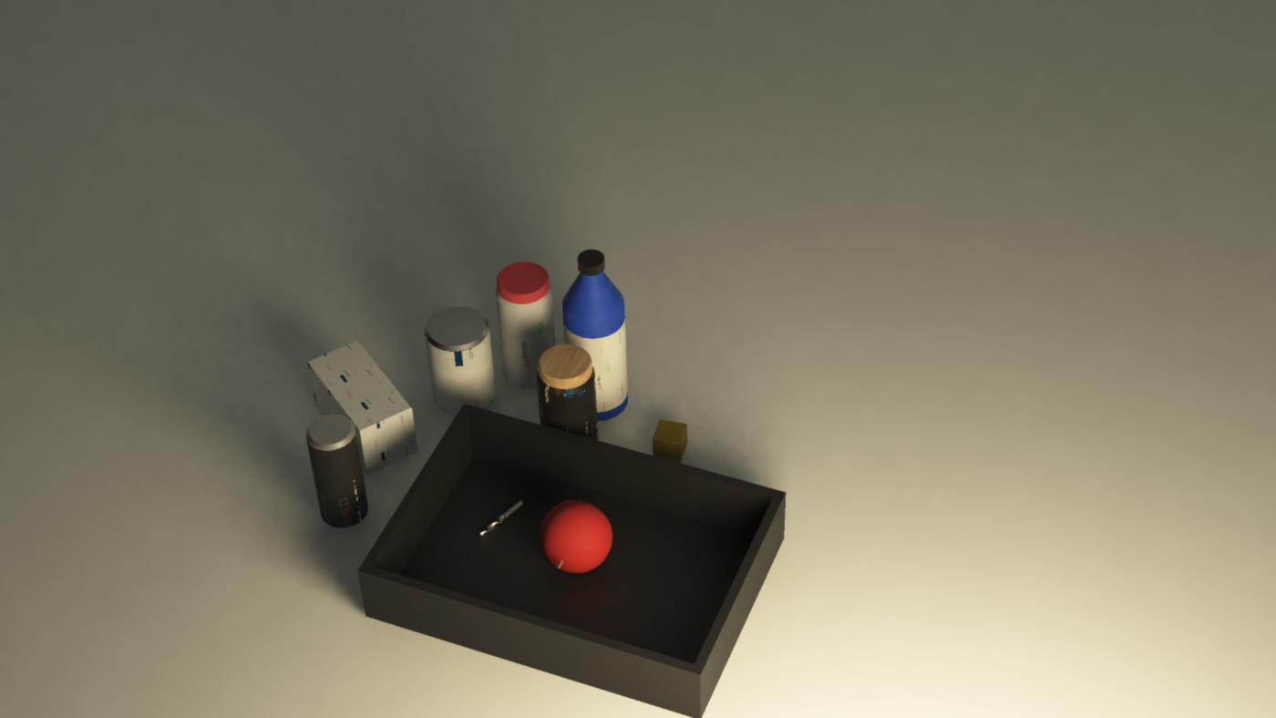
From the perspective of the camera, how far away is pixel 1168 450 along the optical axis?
2405 mm

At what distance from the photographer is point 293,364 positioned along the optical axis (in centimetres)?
253.8

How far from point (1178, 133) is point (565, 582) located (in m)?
1.097

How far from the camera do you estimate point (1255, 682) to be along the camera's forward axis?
2.170 m

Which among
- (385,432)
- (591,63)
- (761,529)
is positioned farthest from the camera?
(591,63)

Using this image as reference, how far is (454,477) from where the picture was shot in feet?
7.802

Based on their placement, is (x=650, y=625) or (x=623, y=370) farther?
(x=623, y=370)

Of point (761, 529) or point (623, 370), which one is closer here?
point (761, 529)

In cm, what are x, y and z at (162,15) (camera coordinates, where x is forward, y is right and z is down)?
(306.3, -68.5, -49.6)

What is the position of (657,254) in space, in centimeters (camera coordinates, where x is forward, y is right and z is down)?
(266.5, 2.5, -13.1)

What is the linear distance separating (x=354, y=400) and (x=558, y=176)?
1.737 ft

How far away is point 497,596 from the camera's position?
89.38 inches

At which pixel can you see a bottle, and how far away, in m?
(599, 331), 2.359 m

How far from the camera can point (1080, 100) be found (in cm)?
287.1

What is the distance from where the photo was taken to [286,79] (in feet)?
9.661

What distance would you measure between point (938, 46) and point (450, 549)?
1.107 m

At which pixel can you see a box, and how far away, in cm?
[365,405], 238.4 cm

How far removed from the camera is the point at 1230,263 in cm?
262.9

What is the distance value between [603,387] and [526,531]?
7.78 inches
